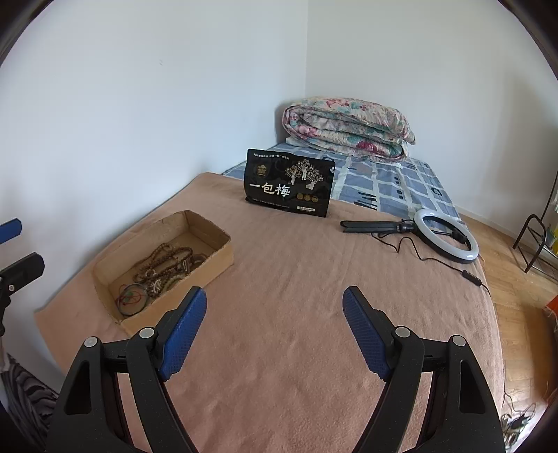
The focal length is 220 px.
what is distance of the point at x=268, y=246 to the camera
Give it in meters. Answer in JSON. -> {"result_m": 0.465}
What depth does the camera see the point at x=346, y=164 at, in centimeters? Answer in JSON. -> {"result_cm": 95.8}
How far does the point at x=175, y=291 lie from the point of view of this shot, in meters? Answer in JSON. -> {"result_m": 0.301}
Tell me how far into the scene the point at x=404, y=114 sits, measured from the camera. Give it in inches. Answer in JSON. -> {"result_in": 45.7}
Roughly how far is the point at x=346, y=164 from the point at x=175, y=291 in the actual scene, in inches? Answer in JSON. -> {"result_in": 36.3}
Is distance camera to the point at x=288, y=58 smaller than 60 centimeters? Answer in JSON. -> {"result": false}
